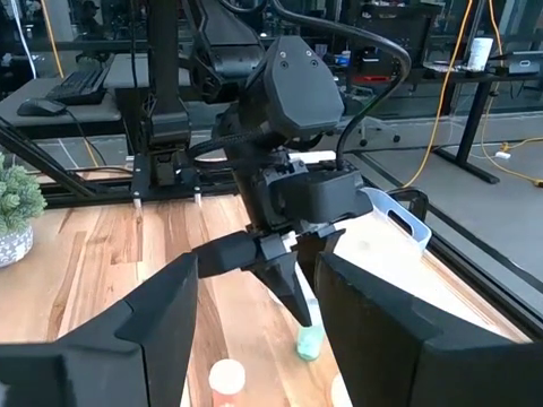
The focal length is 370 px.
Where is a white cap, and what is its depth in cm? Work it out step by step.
Location: (227, 371)
Edges: (209, 377), (244, 377)
Apparent size = 244 - 209 = 35 px
Physical size: about 2.6 cm
Depth = focal length * physical size / apparent size = 370 * 2.6 / 35 = 27.5 cm
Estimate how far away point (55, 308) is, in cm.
41.8
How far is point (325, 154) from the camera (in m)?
0.817
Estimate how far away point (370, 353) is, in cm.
7.3
